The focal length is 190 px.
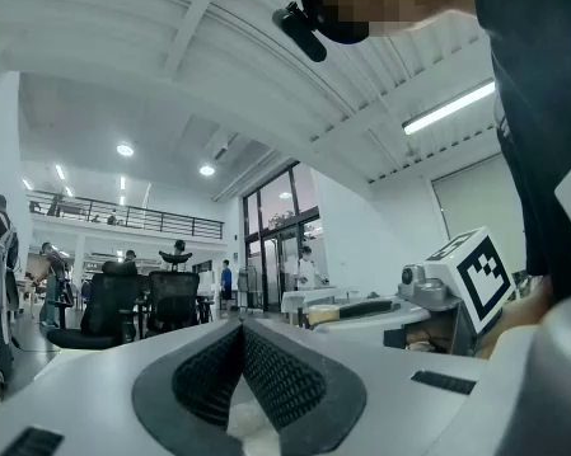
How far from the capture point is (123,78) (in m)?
0.90

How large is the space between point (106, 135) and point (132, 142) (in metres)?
0.92

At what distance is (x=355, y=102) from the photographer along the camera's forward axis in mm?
1916

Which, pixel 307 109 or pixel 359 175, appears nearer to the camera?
pixel 307 109

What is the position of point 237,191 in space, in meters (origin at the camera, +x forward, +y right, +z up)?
(7.283, -1.863, 1.470)

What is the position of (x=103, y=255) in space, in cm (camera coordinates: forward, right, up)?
(488.4, -642.0, -103.2)

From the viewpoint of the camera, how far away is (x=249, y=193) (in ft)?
24.33

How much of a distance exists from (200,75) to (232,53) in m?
0.33

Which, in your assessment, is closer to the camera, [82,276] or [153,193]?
[82,276]

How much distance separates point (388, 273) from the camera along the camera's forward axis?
3.50m

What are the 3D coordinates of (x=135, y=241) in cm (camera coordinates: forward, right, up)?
(481.5, -465.2, -44.5)

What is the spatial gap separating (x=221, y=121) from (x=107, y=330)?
2159mm

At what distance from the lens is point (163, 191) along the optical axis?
647.0 centimetres

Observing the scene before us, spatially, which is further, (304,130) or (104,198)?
(104,198)

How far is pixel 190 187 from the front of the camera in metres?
7.29

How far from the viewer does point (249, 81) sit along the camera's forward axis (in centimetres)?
150.0

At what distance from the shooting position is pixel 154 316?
4.595ft

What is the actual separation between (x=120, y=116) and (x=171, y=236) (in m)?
4.14

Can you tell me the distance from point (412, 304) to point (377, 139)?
2.94 meters

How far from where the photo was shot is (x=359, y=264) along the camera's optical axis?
3.91 meters

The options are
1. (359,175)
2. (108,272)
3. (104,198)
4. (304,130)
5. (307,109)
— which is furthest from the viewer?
(104,198)

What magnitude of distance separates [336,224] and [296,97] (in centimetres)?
304.4

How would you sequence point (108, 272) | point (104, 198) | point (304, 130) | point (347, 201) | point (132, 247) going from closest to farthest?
1. point (108, 272)
2. point (304, 130)
3. point (347, 201)
4. point (132, 247)
5. point (104, 198)
